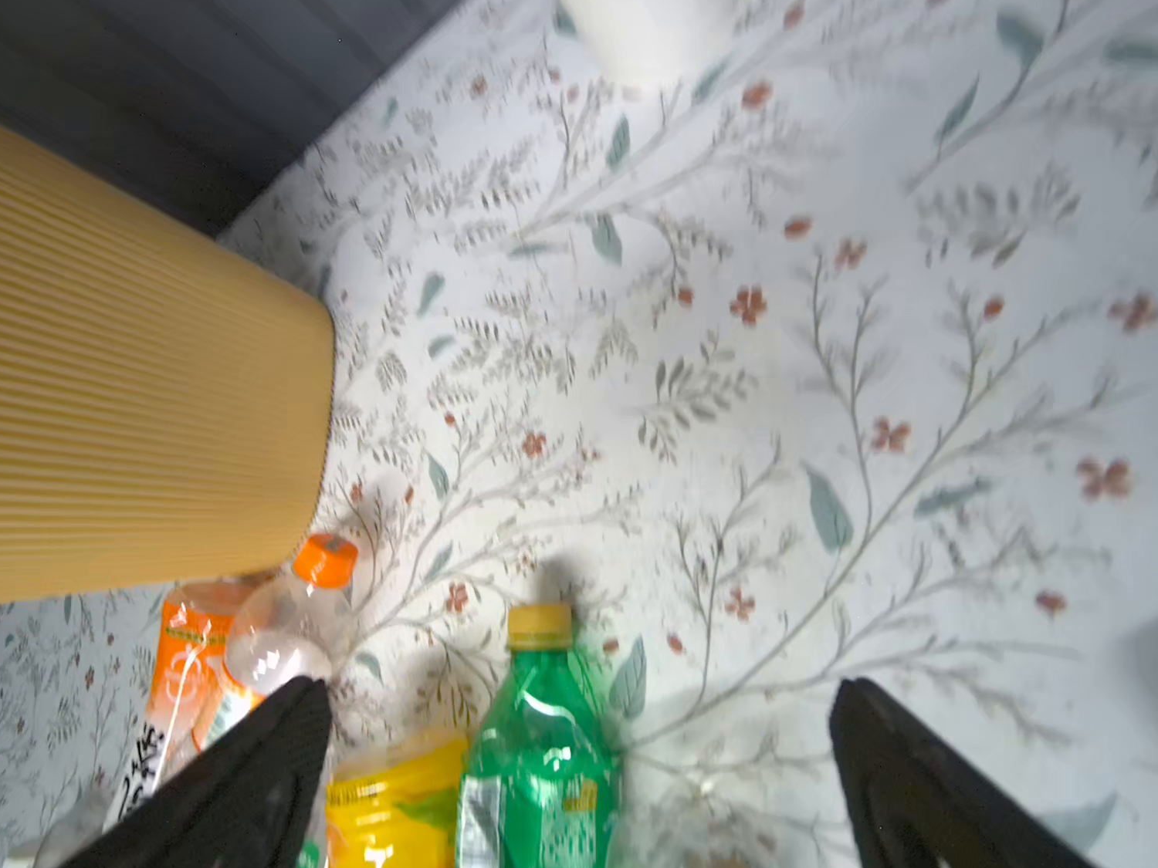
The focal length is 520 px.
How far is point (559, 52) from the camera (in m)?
0.335
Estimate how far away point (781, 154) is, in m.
0.249
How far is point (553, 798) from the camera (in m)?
0.212
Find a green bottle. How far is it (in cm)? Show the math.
Position in the image: (541, 759)
Edges: (471, 743), (610, 743)
Apparent size = 610 - 471 = 139 px
Actual size: about 5.8 cm
Depth = focal length * actual size / apparent size = 520 * 5.8 / 139 = 21.7 cm
